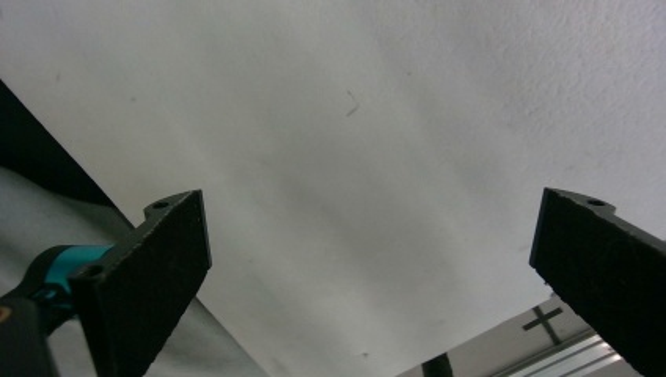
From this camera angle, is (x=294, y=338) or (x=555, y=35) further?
(x=294, y=338)

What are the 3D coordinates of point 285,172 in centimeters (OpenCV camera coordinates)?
(-1.7, -0.6, 12.5)

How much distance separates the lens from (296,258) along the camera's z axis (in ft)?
0.436

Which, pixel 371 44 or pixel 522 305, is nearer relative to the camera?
pixel 371 44

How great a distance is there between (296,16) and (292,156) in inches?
1.83

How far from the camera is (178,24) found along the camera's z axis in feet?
0.375

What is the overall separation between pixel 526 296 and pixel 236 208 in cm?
11.7

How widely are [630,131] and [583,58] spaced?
3.0cm

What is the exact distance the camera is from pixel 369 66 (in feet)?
0.375

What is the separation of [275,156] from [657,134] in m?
0.131

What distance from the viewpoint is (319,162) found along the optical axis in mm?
123

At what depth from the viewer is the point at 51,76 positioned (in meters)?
0.121

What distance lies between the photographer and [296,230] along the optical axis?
130mm

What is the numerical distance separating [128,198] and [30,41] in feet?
0.204

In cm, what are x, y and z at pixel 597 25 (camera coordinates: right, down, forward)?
(8.4, -5.2, 10.8)

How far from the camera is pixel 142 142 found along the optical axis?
0.410 ft

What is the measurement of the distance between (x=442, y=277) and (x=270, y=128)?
0.281 feet

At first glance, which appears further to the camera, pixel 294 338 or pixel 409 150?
pixel 294 338

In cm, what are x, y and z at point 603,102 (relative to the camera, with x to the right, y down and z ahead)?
(9.1, -2.8, 11.3)

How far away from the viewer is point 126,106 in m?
0.122

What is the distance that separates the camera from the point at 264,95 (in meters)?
0.119
